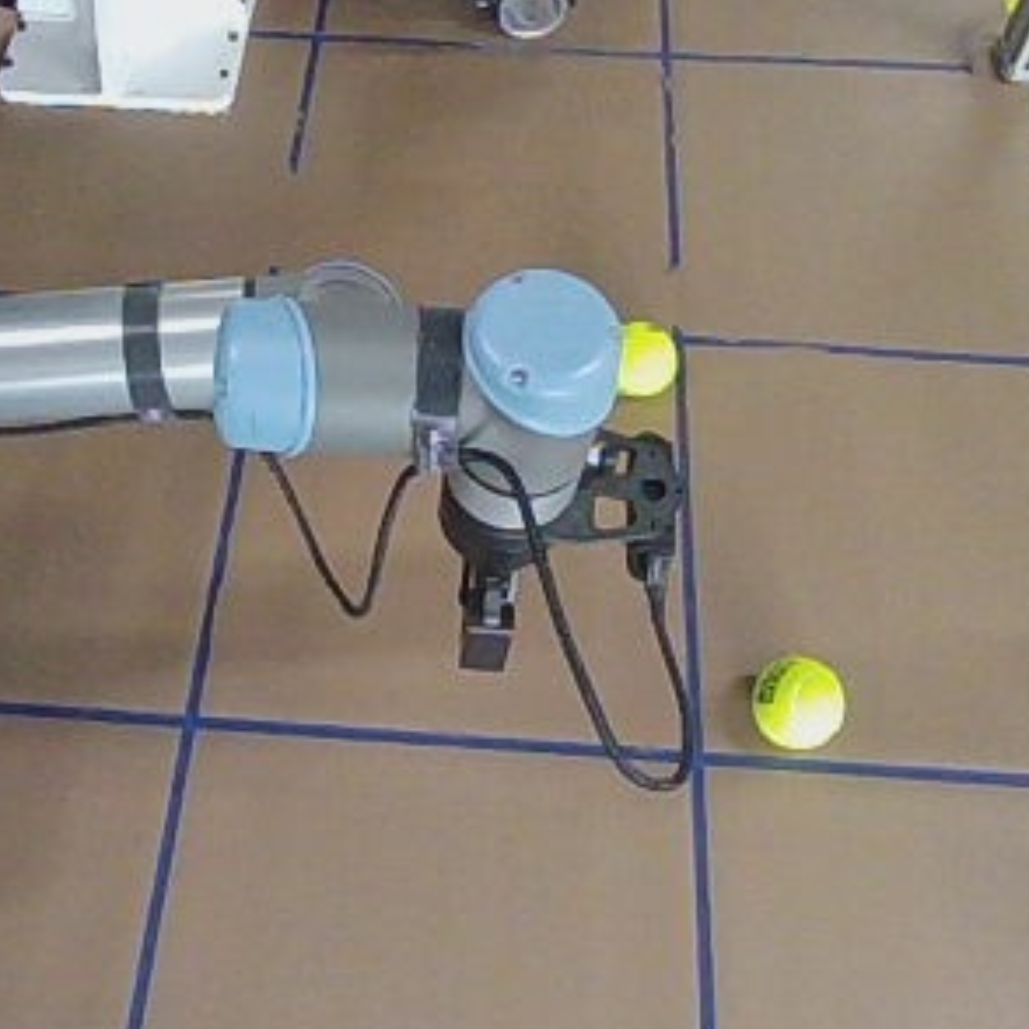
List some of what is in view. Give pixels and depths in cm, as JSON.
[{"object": "white pedestal column", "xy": [117, 5], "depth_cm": 136.8}]
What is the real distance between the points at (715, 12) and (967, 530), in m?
0.684
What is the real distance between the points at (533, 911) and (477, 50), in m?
0.916
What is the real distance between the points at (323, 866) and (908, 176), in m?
0.902
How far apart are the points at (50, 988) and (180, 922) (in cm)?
9.7
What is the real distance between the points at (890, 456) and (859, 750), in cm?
27.9
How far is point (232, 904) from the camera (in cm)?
94.4
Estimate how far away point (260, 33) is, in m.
1.473
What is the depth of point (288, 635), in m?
1.066
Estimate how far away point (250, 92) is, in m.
1.427
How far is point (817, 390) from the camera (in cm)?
120.3
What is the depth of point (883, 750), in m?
1.007
